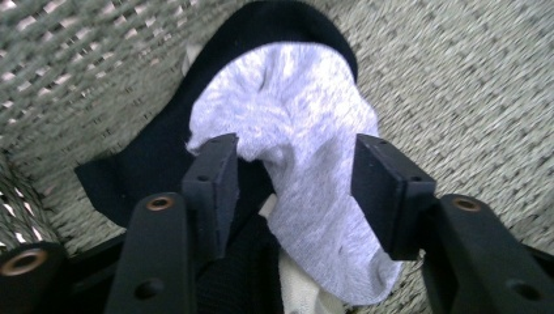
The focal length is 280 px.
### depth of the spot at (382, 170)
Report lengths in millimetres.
83mm.

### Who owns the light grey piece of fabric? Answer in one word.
Unknown

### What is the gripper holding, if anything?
Nothing, it is open

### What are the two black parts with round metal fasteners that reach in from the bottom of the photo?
They are the jaws of the gripper.

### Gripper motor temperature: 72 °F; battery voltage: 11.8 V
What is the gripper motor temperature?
The gripper motor temperature is 72 °F.

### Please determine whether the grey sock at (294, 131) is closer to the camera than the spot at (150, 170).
yes

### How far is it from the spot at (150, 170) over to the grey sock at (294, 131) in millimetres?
approx 85mm

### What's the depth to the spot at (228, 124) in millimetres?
I'd estimate 115mm.

